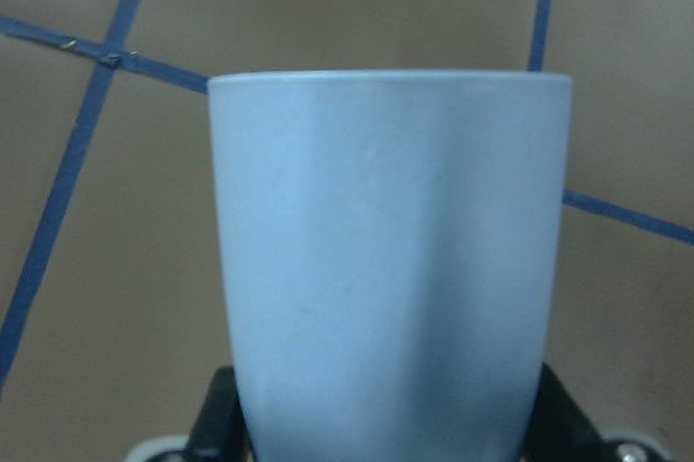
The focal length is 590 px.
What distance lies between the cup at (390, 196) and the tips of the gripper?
3.2 inches
